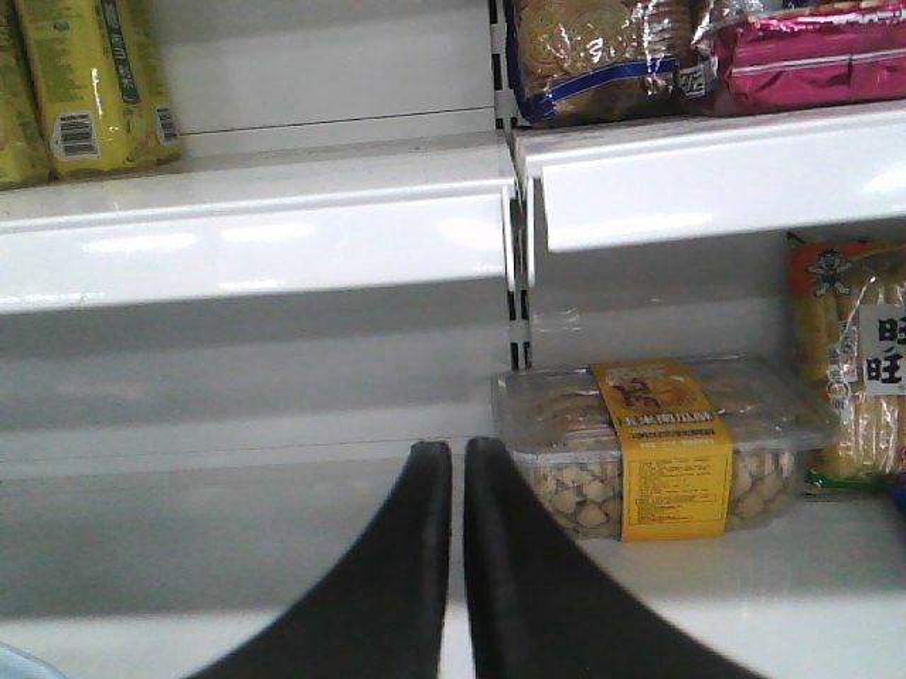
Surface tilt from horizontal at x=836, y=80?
about 84 deg
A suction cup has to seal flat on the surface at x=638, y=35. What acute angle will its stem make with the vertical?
about 75 deg
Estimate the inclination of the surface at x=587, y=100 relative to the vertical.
about 8 deg
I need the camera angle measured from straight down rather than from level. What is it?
about 69 deg
